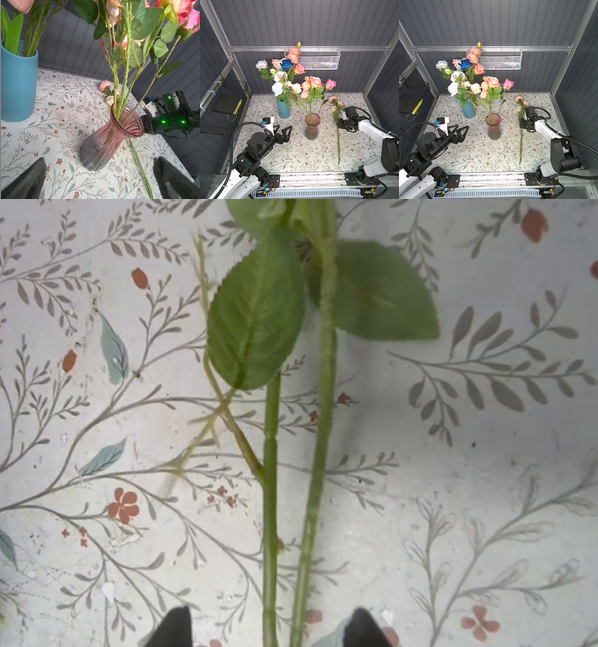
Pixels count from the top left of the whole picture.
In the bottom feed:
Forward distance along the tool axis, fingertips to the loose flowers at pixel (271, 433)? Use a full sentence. To be level with the loose flowers at pixel (271, 433), the gripper must still advance 7.5 centimeters.
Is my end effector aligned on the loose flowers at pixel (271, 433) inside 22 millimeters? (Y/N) Y
